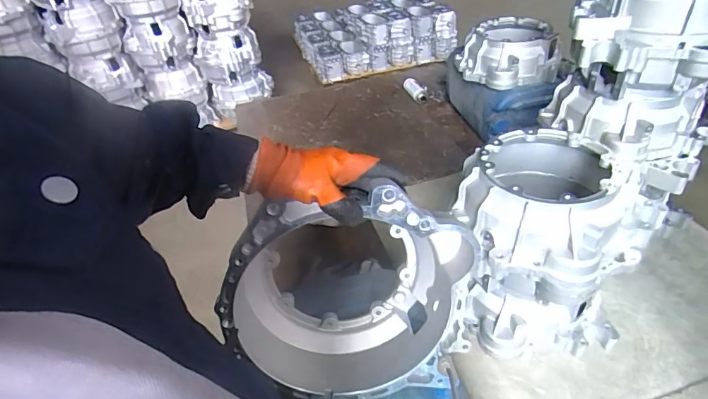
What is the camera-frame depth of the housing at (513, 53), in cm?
144.4
